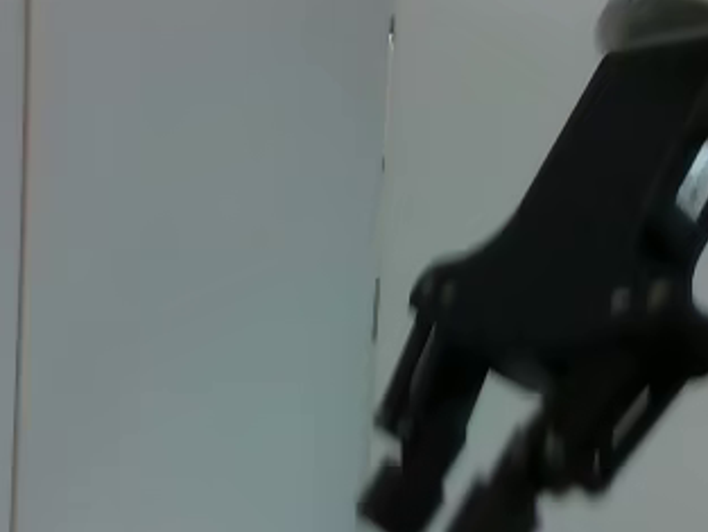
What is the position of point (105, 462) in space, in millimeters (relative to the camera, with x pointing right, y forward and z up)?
(-120, 657, -95)

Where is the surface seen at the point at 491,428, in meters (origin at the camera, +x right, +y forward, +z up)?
(0.093, 0.932, -0.110)

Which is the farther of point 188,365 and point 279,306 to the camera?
point 279,306

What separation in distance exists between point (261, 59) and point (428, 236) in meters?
0.215

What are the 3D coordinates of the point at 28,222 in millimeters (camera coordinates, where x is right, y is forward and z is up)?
(-141, 595, 19)

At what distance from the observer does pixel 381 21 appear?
3.047 feet

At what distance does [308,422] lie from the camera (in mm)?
868

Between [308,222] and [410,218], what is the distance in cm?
11.6

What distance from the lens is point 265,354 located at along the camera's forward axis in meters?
0.806

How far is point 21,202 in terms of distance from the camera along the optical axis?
0.590m

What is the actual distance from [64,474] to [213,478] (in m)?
0.142

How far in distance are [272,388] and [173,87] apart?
0.683 ft

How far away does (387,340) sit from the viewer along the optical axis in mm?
952

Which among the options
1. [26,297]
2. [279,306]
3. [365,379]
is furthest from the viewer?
[365,379]

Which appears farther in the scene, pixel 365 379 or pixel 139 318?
pixel 365 379

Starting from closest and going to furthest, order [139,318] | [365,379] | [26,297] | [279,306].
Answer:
[26,297]
[139,318]
[279,306]
[365,379]

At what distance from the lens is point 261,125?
783mm

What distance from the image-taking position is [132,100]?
0.664m

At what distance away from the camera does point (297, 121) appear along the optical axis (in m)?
0.825

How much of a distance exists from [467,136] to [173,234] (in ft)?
0.956

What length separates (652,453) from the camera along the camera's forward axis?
0.896 meters

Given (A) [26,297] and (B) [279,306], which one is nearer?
(A) [26,297]

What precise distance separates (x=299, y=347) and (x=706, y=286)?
0.259 metres
